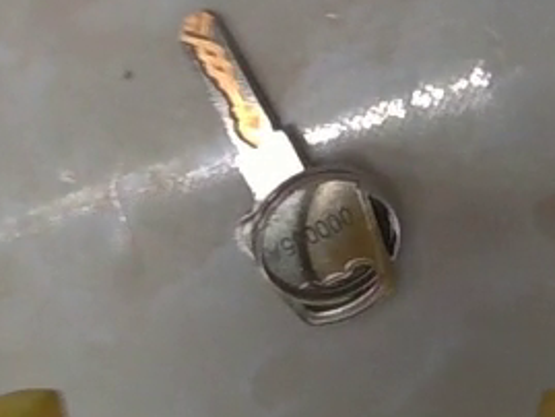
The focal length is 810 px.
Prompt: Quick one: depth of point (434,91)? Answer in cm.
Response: Close to 11.8 cm.

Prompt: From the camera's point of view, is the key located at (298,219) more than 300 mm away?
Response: no

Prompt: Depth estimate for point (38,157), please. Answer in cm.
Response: The camera is 14.3 cm from point (38,157).

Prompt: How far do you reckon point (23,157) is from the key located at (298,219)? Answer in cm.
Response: Estimated: 5.1 cm.

